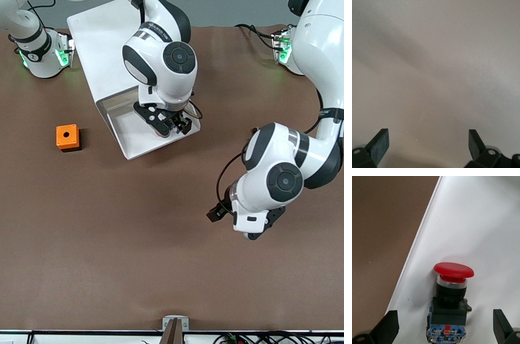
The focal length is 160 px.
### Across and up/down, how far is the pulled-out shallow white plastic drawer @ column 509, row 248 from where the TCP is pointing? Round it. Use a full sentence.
You point straight at the pulled-out shallow white plastic drawer @ column 509, row 248 after moving 3 inches right and 2 inches up.

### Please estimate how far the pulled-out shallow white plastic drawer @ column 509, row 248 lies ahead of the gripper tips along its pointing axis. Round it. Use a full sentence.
To be level with the pulled-out shallow white plastic drawer @ column 509, row 248, the gripper must still advance 1 inch.

